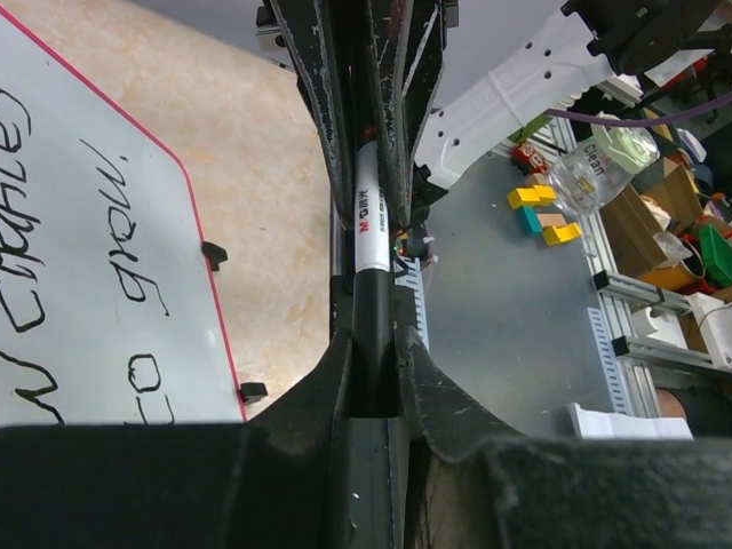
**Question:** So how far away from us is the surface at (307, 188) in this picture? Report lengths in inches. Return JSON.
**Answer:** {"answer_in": 25.0}

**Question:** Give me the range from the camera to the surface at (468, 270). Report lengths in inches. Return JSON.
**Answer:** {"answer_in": 28.0}

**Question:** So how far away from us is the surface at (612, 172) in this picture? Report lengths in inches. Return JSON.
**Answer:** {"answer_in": 33.2}

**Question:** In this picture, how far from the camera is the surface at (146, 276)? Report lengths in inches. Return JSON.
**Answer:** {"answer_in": 14.5}

